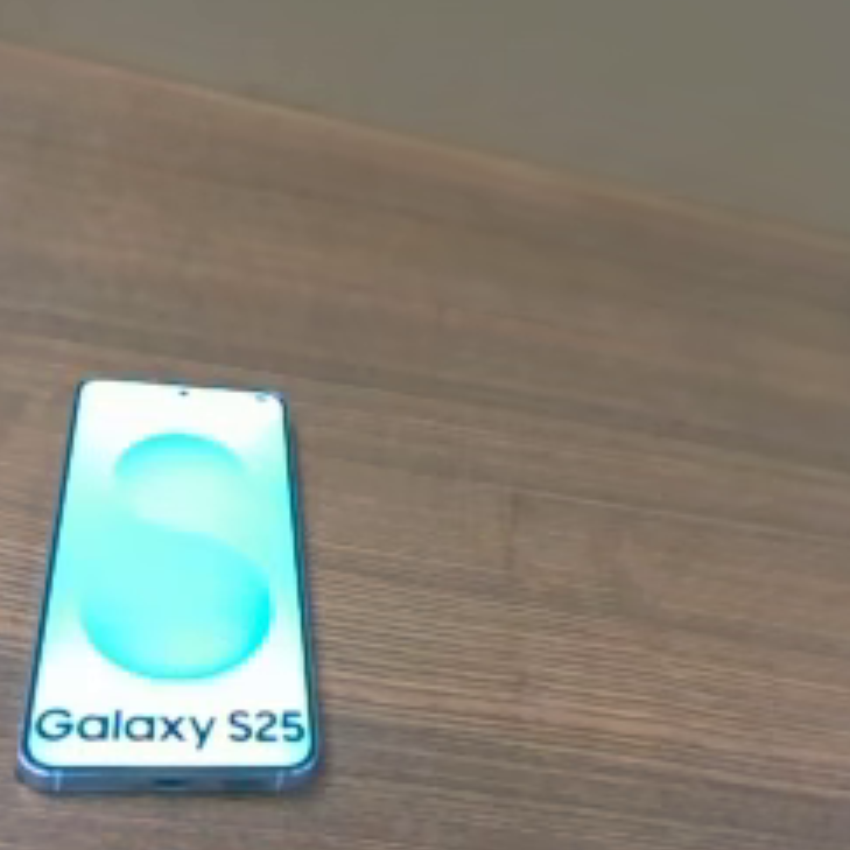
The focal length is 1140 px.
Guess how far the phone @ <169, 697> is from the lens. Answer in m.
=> Maybe 0.276 m.
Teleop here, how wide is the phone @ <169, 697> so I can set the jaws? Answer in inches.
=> Somewhere near 2.7 in.
